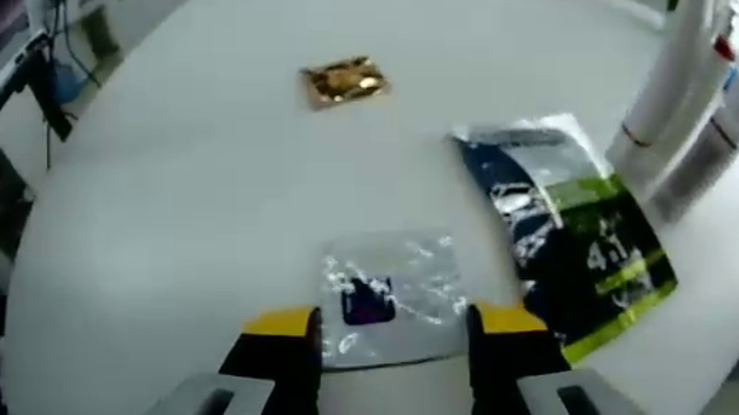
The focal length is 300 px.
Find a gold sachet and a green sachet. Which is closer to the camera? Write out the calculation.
Gold sachet: at (344, 82), depth ≈ 23.2 cm
Green sachet: at (569, 234), depth ≈ 13.9 cm
Comparison: 13.9 < 23.2
Closer: green sachet
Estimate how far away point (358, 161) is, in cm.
17.8
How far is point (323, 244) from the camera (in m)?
0.144
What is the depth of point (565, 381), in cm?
5.3
